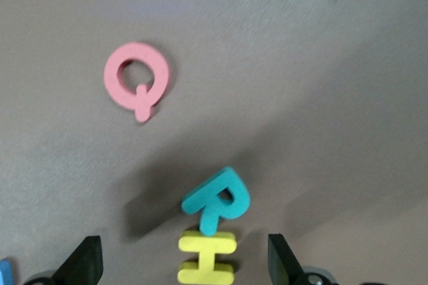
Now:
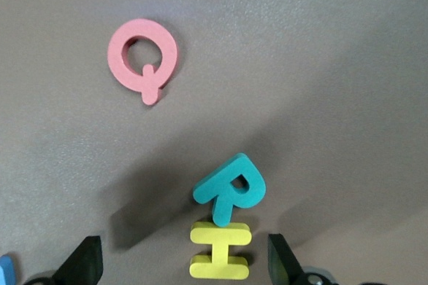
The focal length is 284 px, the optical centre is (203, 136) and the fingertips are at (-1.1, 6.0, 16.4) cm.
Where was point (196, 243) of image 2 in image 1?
[184, 250]
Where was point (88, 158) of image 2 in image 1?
[84, 169]
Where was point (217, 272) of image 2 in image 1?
[203, 279]
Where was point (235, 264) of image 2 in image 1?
[220, 271]
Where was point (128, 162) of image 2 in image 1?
[122, 173]
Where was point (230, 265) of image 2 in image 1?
[216, 272]
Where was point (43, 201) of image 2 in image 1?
[41, 209]
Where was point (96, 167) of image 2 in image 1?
[92, 178]
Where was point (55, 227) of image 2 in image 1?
[52, 234]
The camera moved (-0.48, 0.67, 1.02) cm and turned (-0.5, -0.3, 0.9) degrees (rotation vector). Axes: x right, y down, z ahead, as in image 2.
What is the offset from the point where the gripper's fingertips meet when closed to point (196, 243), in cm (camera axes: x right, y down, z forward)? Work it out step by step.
In image 1: (184, 250)
Lens distortion: small
Corrected for the turn = (184, 250) rotated by (0.5, 0.3, -0.9) degrees = (187, 247)
Parallax in x = 187 - 196 = -9 px, too small to triangulate
Depth ~ 14.7 cm
Right of the camera = (x - centre x) * depth / focal length = (196 - 203) * 14.7 / 284 = -0.4 cm
Down from the camera = (y - centre y) * depth / focal length = (243 - 136) * 14.7 / 284 = 5.5 cm
From the fingertips = (right, down, depth) - fingertips = (-0.4, 5.5, 14.7) - (-1.1, 6.0, 16.4) = (0.7, -0.5, -1.7) cm
If I closed now, would that point be between the fingertips? yes
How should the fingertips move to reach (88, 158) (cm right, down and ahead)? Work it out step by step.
In image 1: (84, 169)
Lens distortion: small
Corrected for the turn = (84, 169) rotated by (0.5, 0.3, -0.9) degrees = (86, 168)
Parallax in y = 168 - 158 = 10 px
Pixels from centre = 168 - 136 = 32 px
Depth = (focal length * move down - pixels from centre * move ahead) / parallax = (284 * 0.67 - 32 * 1.02) / 10 = (190.28 - 32.64) / 10 = 157.64 / 10 = 15.8 cm
Right of the camera = (x - centre x) * depth / focal length = (88 - 203) * 15.8 / 284 = -6.4 cm
Down from the camera = (y - centre y) * depth / focal length = (158 - 136) * 15.8 / 284 = 1.2 cm
From the fingertips = (right, down, depth) - fingertips = (-6.4, 1.2, 15.8) - (-1.1, 6.0, 16.4) = (-5.3, -4.8, -0.6) cm
If I closed now, would that point be between the fingertips? no
